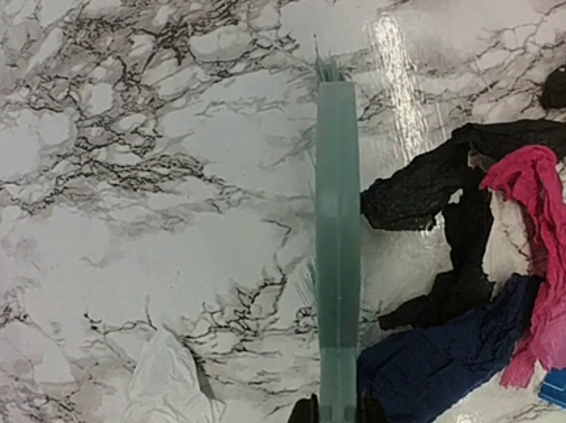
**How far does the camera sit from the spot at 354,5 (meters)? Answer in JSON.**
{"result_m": 0.231}

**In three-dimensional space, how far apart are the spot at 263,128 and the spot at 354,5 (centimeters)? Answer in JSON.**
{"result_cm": 8.8}

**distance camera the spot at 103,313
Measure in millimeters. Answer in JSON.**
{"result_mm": 277}

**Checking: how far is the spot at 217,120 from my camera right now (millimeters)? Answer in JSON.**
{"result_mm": 252}

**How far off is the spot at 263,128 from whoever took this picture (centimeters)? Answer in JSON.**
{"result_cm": 24.6}

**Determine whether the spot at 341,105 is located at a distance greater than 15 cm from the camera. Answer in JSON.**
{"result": false}

